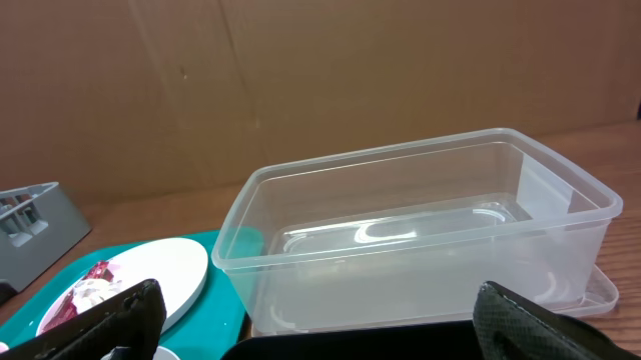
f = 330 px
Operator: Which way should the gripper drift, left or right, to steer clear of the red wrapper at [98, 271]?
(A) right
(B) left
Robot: (A) right
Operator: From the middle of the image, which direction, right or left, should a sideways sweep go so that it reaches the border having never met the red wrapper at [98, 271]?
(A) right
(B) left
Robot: (A) right
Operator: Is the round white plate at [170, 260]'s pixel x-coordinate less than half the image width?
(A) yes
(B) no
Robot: (A) yes
